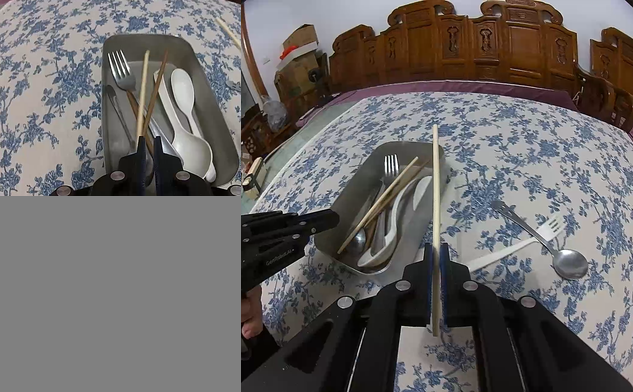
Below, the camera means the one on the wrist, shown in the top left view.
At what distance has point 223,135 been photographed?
6.25 inches

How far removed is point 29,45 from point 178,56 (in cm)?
28.8

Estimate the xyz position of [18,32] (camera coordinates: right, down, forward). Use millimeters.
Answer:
(-256, -156, 352)

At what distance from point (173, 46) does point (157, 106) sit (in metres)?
0.097

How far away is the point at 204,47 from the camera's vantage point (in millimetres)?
311

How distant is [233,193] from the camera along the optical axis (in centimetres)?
5.7

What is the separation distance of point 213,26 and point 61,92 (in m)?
0.385

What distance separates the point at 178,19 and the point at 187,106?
263 mm

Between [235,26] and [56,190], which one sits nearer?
[56,190]

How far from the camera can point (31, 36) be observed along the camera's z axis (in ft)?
1.086

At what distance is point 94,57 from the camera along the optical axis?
11.26 inches

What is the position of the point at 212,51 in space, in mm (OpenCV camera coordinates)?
(179, -93, 304)

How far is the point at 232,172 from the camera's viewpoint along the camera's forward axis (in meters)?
0.132

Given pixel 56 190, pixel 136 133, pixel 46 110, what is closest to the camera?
pixel 56 190

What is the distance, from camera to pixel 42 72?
0.266m

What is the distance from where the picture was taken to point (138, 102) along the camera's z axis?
227mm

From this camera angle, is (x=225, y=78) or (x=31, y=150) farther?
(x=225, y=78)

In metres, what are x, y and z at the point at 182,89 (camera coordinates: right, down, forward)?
(0.084, -0.011, 0.225)

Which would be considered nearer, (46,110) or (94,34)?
(46,110)

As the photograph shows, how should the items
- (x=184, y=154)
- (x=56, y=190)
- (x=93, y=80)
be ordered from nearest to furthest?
(x=56, y=190)
(x=184, y=154)
(x=93, y=80)

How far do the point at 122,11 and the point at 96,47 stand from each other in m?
0.153

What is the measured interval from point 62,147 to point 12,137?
8.0cm

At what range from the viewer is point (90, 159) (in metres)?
0.188
